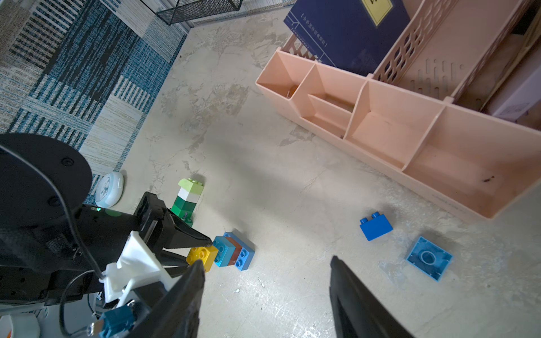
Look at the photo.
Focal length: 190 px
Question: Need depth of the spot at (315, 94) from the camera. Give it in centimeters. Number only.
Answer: 30.5

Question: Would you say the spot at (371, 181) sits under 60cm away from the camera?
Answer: yes

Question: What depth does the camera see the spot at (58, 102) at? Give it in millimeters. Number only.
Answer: 546

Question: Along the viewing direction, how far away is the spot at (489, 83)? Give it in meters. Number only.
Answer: 0.241

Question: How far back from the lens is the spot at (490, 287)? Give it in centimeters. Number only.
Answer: 20.0

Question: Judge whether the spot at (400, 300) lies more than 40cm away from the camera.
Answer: no

